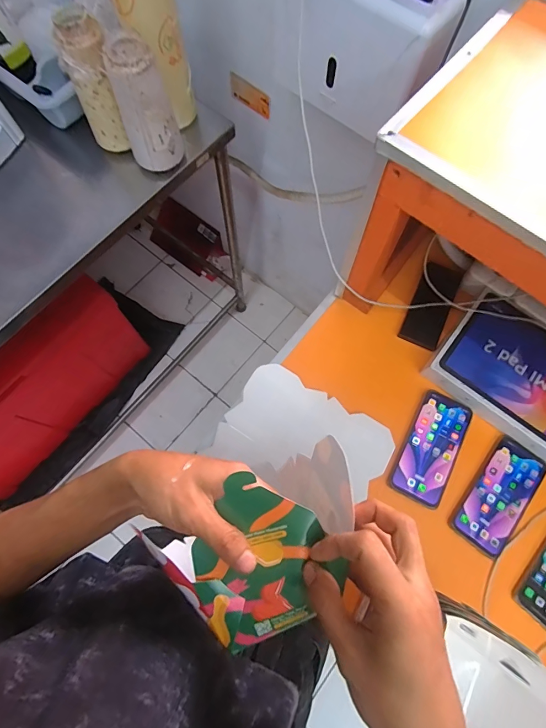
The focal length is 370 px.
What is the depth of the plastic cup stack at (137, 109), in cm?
64.1
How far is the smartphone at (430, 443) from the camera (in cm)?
56.9
